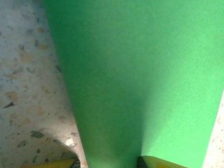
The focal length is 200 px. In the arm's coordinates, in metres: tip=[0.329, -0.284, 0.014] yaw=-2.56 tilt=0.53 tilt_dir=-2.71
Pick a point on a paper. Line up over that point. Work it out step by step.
Paper: pixel (145, 60)
Going straight down, the gripper lands at: (106, 164)
Offset right in the picture ≈ 0.017 m
Offset up in the picture ≈ 0.048 m
Picture right, in the arm's axes = (cos(yaw), sin(yaw)) = (cos(-2.56), sin(-2.56)) = (-0.836, -0.549)
Picture up, in the arm's axes = (-sin(yaw), cos(yaw)) = (0.549, -0.836)
Move = offset right * picture right + offset up * picture up = 0.017 * (-0.836, -0.549) + 0.048 * (0.549, -0.836) = (0.012, -0.049) m
Target = tip + move = (0.329, -0.284) + (0.012, -0.049) = (0.341, -0.333) m
Length of the move = sqrt(0.012^2 + (-0.049)^2) = 0.050 m
Lined up before the move (within 0.02 m)? 0.050 >= 0.02, so no
